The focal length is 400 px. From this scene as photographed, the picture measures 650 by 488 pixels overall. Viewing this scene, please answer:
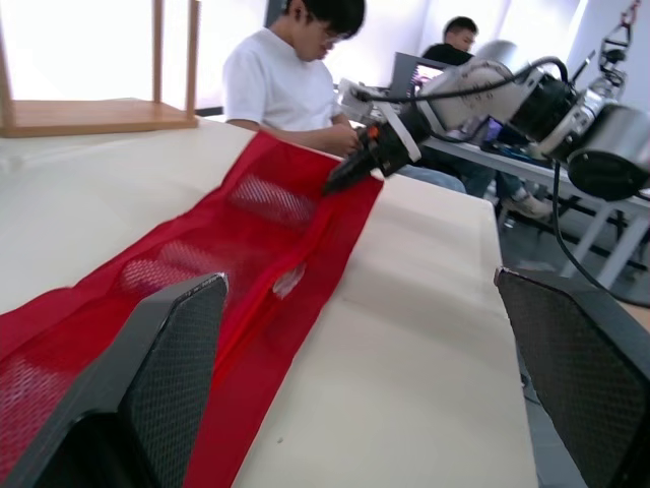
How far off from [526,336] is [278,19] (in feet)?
3.606

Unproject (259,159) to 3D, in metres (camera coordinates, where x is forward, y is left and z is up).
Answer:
(0.436, 0.073, 0.097)

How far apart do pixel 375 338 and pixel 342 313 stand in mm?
34

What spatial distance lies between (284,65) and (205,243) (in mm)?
795

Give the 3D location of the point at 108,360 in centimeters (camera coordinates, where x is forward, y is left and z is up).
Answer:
(6.2, 3.4, -1.7)

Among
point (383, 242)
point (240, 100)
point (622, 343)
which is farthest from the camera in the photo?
point (240, 100)

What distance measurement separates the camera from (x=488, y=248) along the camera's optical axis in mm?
501

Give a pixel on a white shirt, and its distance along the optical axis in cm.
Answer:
[280,87], 101.3 cm

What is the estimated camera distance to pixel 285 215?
419 millimetres

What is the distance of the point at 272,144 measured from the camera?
1.450 ft

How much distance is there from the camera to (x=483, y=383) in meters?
0.289

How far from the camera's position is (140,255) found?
1.029 feet

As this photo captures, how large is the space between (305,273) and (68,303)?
179 mm

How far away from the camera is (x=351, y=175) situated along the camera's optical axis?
0.415 meters

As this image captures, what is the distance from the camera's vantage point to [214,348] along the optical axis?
91mm

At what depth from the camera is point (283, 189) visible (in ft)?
1.404

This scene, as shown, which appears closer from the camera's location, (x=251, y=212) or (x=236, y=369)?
(x=236, y=369)

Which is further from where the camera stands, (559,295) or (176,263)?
(176,263)
